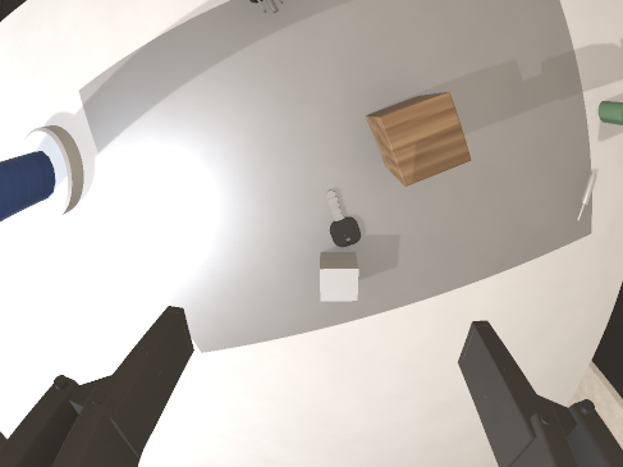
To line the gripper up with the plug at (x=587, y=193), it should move 24.4cm right and 2.2cm up.
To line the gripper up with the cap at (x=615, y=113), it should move 25.1cm right and 10.2cm up.
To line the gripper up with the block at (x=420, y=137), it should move 4.8cm right and 6.3cm up.
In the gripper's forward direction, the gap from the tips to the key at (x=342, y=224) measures 14.4cm.
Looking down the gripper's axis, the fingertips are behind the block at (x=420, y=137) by 8.3cm.
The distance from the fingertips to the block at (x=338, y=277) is 12.5cm.
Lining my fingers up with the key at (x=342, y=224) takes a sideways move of 0.7cm right.
